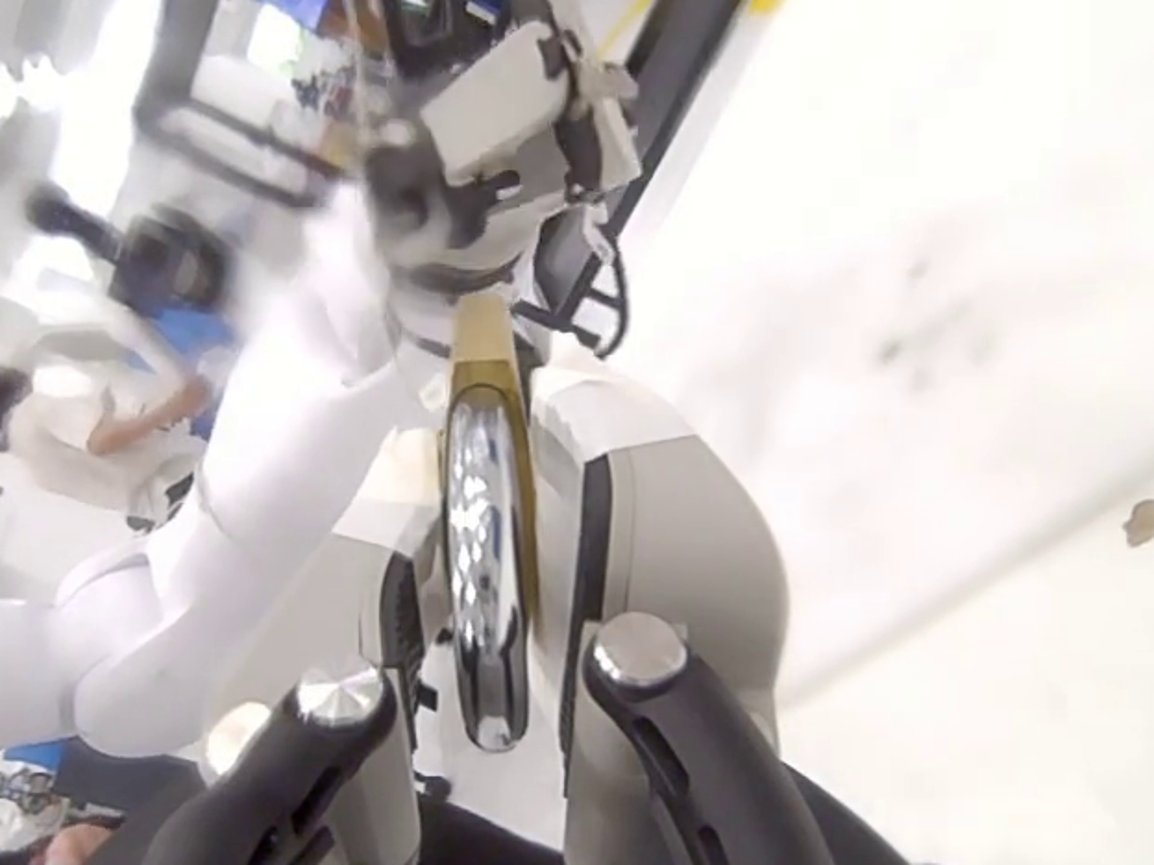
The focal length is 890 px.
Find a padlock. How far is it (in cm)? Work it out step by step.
Location: (479, 394)
Edges: (443, 525), (535, 520)
Apparent span = sqrt((535 - 443)^2 + (525 - 520)^2) = 92 px
Physical span ≈ 1.2 cm
Depth = focal length * physical span / apparent span = 890 * 1.2 / 92 = 11.6 cm
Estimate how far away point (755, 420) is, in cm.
42.2
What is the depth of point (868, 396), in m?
0.353
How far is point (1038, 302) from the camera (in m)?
0.291
